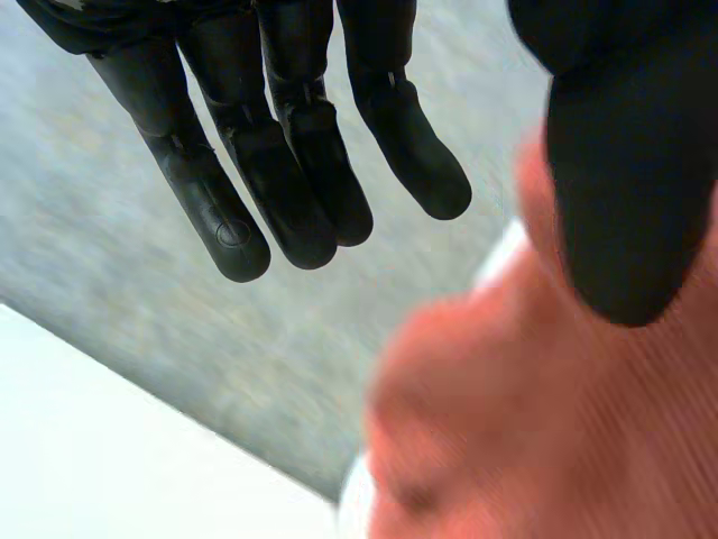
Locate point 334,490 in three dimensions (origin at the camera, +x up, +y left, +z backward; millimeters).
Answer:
(-223, 26, -451)

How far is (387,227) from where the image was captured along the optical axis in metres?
0.448

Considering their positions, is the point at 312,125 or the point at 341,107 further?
the point at 341,107

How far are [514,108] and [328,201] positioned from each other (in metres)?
0.390

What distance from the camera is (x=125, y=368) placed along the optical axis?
43.1 centimetres

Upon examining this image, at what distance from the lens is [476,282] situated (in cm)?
45.7

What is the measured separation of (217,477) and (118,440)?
0.084 m

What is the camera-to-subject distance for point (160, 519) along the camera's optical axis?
0.292 meters

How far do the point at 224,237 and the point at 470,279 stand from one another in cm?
37.1

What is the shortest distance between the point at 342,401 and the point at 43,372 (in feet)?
0.870

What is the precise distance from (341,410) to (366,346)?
0.071 metres

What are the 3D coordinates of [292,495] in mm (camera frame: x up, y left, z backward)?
(-206, 63, -406)

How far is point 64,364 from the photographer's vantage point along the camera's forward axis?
0.383m

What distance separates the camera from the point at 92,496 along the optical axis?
0.277 meters

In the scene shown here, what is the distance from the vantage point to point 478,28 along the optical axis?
44.7 cm

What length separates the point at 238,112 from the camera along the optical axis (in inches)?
5.05

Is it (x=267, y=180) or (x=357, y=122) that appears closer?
(x=267, y=180)

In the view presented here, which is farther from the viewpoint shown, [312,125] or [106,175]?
[106,175]

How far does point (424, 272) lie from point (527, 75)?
23.1 cm

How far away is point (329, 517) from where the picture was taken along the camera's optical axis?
40.6 centimetres

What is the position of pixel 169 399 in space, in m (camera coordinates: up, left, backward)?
(-0.125, 0.189, -0.436)
